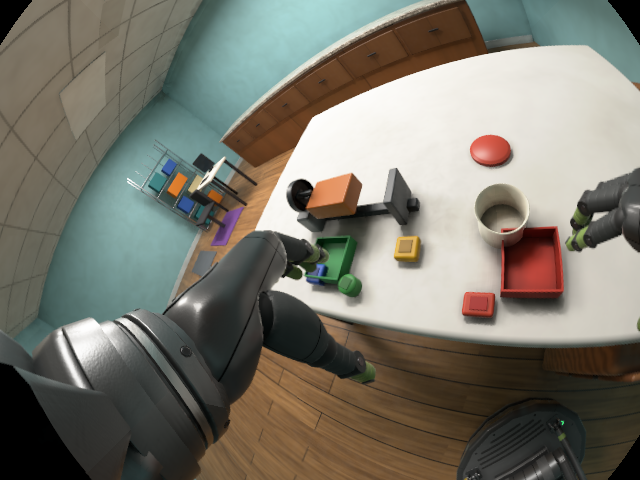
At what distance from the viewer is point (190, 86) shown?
3538mm

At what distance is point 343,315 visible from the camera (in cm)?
46.4

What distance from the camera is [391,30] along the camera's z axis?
4.326 feet

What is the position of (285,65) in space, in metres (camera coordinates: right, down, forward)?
(-0.560, -2.832, 2.871)

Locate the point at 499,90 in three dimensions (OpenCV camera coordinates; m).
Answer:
(0.544, -0.453, 0.420)

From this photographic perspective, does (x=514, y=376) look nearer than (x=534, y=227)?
No

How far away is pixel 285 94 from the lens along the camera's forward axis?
93.62 inches

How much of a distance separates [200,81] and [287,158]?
283.0cm

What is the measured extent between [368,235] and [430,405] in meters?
0.928

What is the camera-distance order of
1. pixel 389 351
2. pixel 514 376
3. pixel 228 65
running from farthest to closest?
pixel 228 65 > pixel 389 351 > pixel 514 376

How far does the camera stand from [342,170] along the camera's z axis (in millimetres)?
725

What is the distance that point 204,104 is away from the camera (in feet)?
13.198

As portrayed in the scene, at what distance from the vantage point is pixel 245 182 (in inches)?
162.81

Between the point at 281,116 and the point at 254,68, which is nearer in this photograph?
the point at 281,116

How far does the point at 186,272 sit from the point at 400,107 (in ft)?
15.895

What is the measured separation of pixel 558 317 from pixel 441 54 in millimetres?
2291

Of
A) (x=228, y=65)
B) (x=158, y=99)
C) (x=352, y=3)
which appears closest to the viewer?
(x=352, y=3)

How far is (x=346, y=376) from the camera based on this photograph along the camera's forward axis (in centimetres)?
13.2

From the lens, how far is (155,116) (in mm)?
3700

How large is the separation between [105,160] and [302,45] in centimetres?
441.7

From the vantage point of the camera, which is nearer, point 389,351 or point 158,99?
point 389,351

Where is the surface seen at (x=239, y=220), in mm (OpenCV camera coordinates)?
(-1245, -301, 3332)

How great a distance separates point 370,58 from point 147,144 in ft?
15.645
